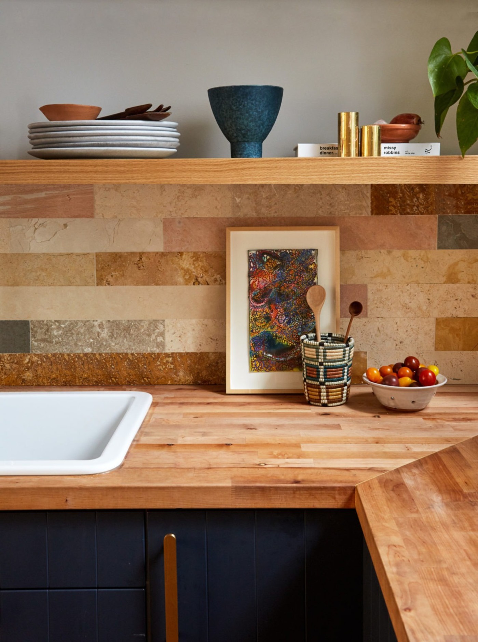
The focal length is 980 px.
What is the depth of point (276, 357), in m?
1.948
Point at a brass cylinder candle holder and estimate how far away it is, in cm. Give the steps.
Pixel: (348, 133)
Edge pixels: (348, 111), (348, 155)
Apparent span = 155 - 111 = 44 px
True span ≈ 7.8 cm
Distance from the camera = focal length · true span / apparent span = 980 · 7.8 / 44 = 173.7 cm
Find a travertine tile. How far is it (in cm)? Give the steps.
Pixel: (347, 232)
Edge pixels: (165, 232), (434, 232)
Apparent span = 434 - 165 = 269 px
True span ≈ 53.7 cm
Distance from the camera = focal length · true span / apparent span = 980 · 53.7 / 269 = 195.6 cm
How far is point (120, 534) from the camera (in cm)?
150.4
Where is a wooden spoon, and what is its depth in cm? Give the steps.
Pixel: (316, 305)
Edge pixels: (315, 285), (317, 340)
Apparent span = √((317 - 315)² + (340 - 285)²) = 55 px
True span ≈ 10.7 cm
Distance from the camera = focal length · true span / apparent span = 980 · 10.7 / 55 = 190.7 cm
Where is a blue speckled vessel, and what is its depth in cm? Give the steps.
Pixel: (246, 115)
Edge pixels: (246, 84), (246, 157)
Apparent span = 157 - 84 = 73 px
True span ≈ 13.0 cm
Distance from the camera = focal length · true span / apparent span = 980 · 13.0 / 73 = 174.5 cm
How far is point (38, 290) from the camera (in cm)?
197.7
